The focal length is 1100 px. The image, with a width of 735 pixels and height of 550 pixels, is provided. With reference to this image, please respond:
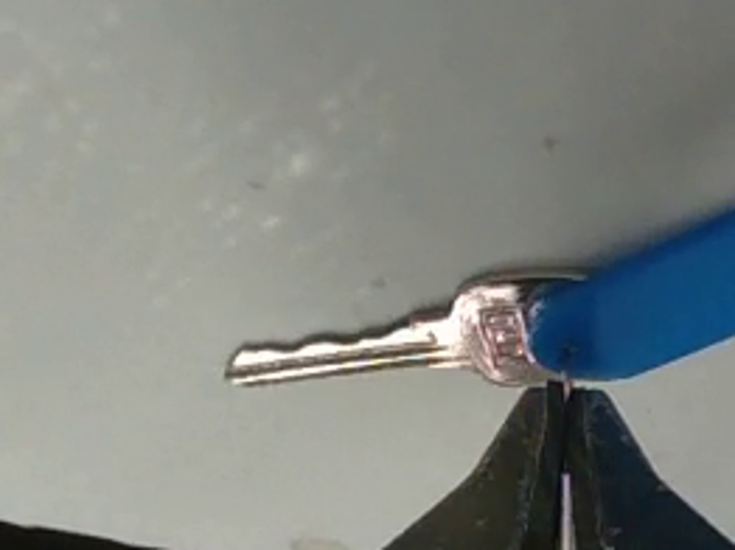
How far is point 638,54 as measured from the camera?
108 mm

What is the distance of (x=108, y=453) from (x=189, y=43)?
0.10 metres

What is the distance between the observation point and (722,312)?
138 millimetres

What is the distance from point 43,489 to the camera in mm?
198

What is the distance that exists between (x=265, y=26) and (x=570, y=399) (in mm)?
57

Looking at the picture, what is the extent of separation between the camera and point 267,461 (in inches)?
7.52

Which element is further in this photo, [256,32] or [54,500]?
[54,500]

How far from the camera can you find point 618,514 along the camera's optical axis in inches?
3.62

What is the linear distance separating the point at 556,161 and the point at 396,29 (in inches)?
1.07

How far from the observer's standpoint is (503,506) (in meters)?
0.10

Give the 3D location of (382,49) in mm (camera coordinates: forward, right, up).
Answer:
(108, 2, 22)

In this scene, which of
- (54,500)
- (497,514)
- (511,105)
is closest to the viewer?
(497,514)

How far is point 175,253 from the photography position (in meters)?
0.14

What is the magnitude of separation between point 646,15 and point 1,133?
6.6 centimetres

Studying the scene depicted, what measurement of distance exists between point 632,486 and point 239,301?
0.213 feet

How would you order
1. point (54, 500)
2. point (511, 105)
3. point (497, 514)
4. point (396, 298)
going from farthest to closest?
point (54, 500), point (396, 298), point (511, 105), point (497, 514)

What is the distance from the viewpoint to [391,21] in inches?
4.11

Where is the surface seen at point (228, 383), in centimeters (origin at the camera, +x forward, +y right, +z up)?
(16.6, -1.9, -1.6)

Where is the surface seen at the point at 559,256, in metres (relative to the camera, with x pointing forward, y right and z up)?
(0.139, 0.025, 0.002)

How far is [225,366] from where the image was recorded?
162mm

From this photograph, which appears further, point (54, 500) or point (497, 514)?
point (54, 500)

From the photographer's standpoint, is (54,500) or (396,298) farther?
(54,500)
